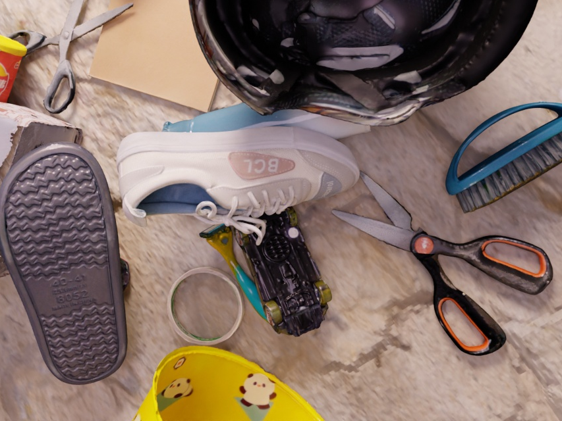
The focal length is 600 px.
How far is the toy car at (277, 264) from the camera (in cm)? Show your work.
Edges: (262, 216), (312, 330)
Actual size across the view ≈ 13.0 cm
Apparent size = sqrt((312 - 262)^2 + (330 - 216)^2) = 124 px
Depth = focal length * actual size / apparent size = 600 * 13.0 / 124 = 62.9 cm
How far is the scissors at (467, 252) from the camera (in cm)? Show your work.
Edges: (331, 210), (505, 341)
Actual size across the view ≈ 22.3 cm
Apparent size = sqrt((505 - 331)^2 + (341 - 210)^2) = 218 px
Depth = focal length * actual size / apparent size = 600 * 22.3 / 218 = 61.4 cm
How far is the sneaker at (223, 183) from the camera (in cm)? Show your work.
Edges: (120, 189), (359, 178)
Actual size across the view ≈ 22.8 cm
Apparent size = sqrt((359 - 120)^2 + (189 - 178)^2) = 239 px
Depth = focal length * actual size / apparent size = 600 * 22.8 / 239 = 57.2 cm
